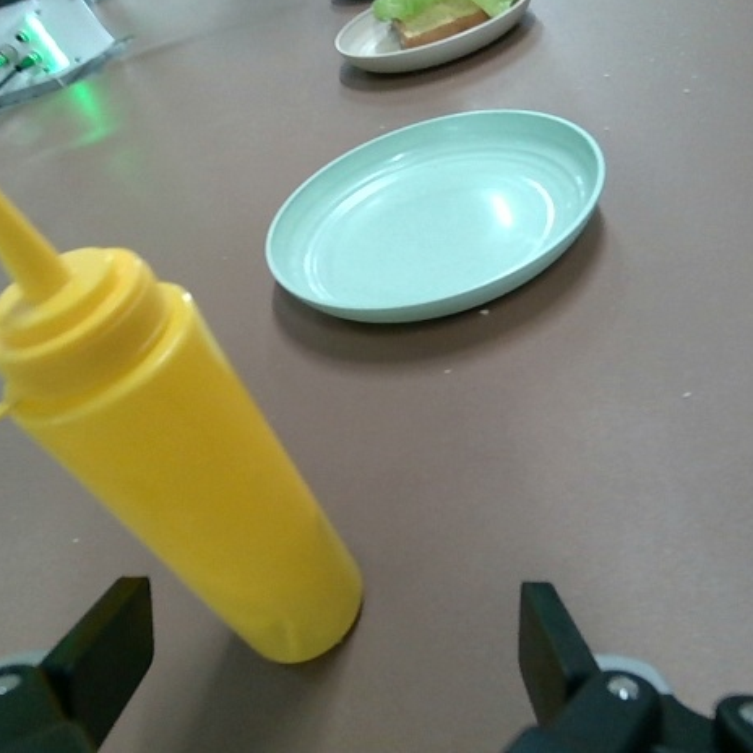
> In a left-to-right mirrored copy of this picture, which half holds the yellow squeeze bottle seen at <167, 445>: left or right? Answer in JSON.
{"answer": "right"}
> For the quickest grab of the yellow squeeze bottle seen at <167, 445>, should the gripper parked at the right or left edge of the picture be used? Answer in JSON.
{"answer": "left"}
